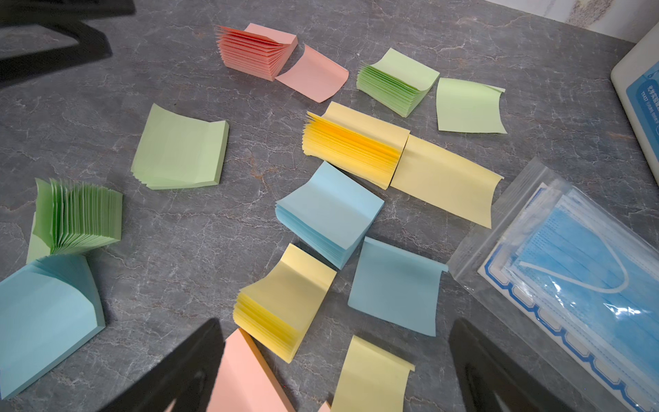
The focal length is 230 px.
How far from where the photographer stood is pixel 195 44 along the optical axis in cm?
36.8

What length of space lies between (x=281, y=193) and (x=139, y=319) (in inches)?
6.76

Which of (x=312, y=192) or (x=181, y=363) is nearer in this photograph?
(x=181, y=363)

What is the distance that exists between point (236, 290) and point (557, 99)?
44.9 cm

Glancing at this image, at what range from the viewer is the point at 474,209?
24.5 cm

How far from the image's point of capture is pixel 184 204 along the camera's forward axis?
261 millimetres

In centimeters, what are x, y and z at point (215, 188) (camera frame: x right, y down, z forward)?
(-13.9, -1.3, 26.8)

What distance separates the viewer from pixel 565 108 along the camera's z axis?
30.1cm

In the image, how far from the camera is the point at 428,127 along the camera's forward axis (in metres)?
0.293

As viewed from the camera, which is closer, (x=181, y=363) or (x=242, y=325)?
(x=181, y=363)

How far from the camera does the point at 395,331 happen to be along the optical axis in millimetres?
206

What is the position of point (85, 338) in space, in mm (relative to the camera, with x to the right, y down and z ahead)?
(-219, 113, 203)

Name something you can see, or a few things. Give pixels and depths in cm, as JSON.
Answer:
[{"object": "yellow page", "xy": [374, 378], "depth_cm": 19.0}, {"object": "blue page", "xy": [395, 285], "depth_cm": 21.5}]

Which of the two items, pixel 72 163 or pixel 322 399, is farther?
pixel 72 163

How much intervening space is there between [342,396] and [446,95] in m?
0.330

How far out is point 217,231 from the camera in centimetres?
24.8

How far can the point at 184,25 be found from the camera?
38.7 centimetres

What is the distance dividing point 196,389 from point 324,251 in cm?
13.1
